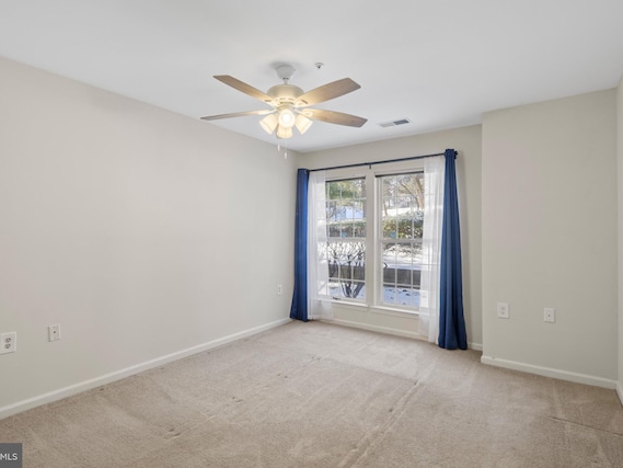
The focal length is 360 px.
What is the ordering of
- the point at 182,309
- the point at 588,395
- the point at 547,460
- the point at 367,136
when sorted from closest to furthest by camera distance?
the point at 547,460 < the point at 588,395 < the point at 182,309 < the point at 367,136

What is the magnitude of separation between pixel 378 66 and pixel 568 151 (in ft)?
6.16

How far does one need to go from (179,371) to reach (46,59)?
2.65 m

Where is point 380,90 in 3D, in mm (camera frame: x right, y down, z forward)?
(563, -1180, 2980)

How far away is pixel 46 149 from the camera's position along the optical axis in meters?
2.57

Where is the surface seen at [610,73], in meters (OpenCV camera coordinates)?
(2.19, -1.18, 2.74)

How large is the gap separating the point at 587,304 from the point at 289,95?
9.66 feet

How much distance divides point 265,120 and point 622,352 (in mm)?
3193

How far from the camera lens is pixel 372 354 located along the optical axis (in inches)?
147

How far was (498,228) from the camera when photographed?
11.4 feet

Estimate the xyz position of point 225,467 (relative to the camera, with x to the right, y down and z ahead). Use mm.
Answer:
(-469, 1258, 1918)

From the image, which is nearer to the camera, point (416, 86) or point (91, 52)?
point (91, 52)

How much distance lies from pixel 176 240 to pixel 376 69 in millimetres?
2383

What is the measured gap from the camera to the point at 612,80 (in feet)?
9.35

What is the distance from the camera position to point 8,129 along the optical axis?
7.82 feet

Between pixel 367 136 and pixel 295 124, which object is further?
pixel 367 136

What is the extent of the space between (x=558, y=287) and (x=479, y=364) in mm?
997

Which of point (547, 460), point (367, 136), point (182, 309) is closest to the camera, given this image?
point (547, 460)

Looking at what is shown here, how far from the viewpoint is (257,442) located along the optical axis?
216 centimetres

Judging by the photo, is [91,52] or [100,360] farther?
[100,360]

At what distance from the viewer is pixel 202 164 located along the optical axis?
3.77 m

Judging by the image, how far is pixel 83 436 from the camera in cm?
216

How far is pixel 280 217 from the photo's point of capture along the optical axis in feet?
16.1
